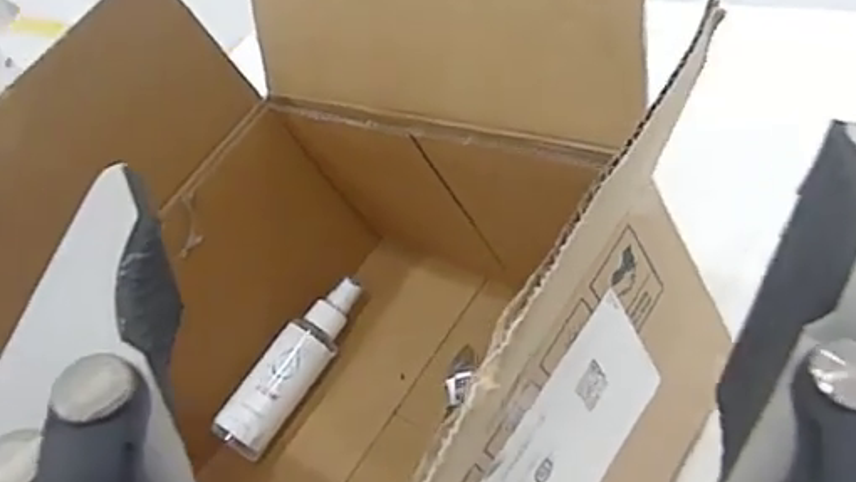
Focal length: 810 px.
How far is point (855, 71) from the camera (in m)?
0.525
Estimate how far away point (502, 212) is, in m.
0.457
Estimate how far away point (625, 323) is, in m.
0.338
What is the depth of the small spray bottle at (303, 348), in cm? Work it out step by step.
Real size ≈ 13.2 cm
Edge pixels: (231, 446), (355, 280)
Size in pixels = √((355 - 231)² + (446 - 280)²) = 207 px
Distance = focal length × real size / size in pixels = 810 × 13.2 / 207 = 51.7 cm
